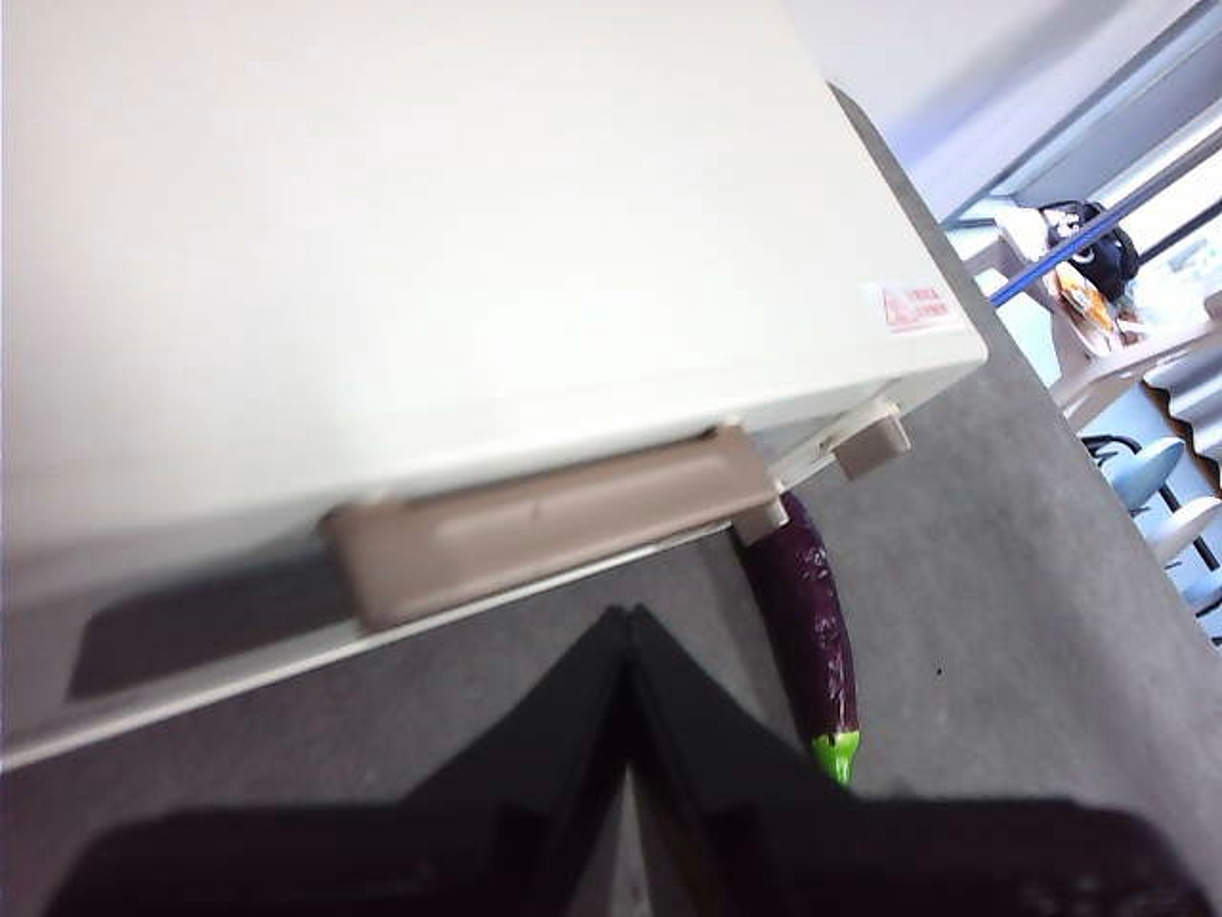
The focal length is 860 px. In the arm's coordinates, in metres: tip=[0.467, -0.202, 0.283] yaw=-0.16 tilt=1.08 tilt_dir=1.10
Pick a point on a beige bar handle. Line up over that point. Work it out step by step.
Beige bar handle: at (545, 522)
Going straight down, the gripper lands at: (477, 775)
Error right in the image ≈ 0.014 m
Error up in the image ≈ 0.065 m
Image right, in the arm's axes = (cos(yaw), sin(yaw)) = (cos(-0.16), sin(-0.16)) = (0.987, -0.159)
Image up, in the arm's axes = (-sin(yaw), cos(yaw)) = (0.159, 0.987)
Move = error right × image right + error up × image up = 0.014 × (0.987, -0.159) + 0.065 × (0.159, 0.987) = (0.024, 0.062) m
Target = tip + move = (0.467, -0.202) + (0.024, 0.062) = (0.491, -0.140) m
Distance to move = √(0.024² + 0.062²) = 0.066 m
Already lined up (within 0.02 m)? 0.066 ≥ 0.02, so no
